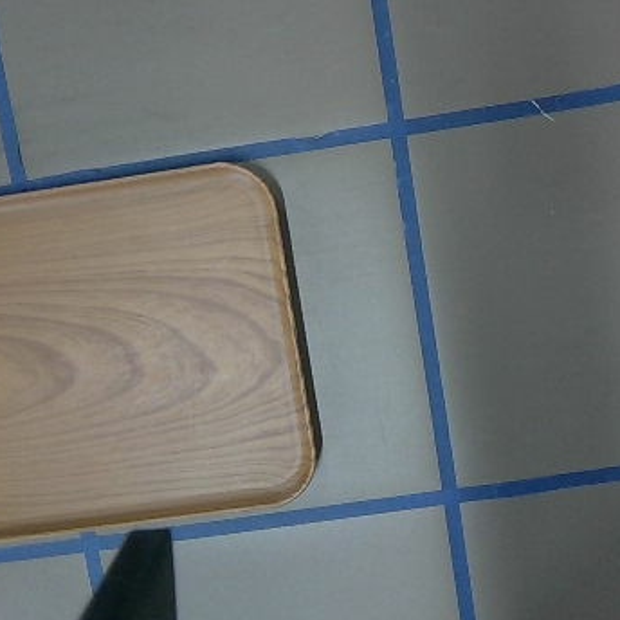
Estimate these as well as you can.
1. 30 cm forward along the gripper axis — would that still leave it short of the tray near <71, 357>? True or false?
true
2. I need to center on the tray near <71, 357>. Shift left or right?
left
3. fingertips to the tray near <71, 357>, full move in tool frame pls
20.2 cm left, 5.7 cm down and 37.7 cm forward
